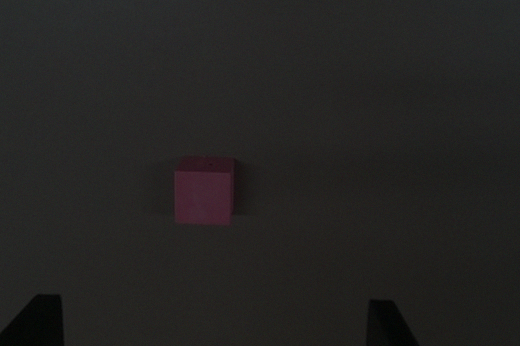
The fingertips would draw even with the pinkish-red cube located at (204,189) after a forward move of 38.3 cm.
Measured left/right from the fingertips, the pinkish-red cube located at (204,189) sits 3.6 cm to the left.
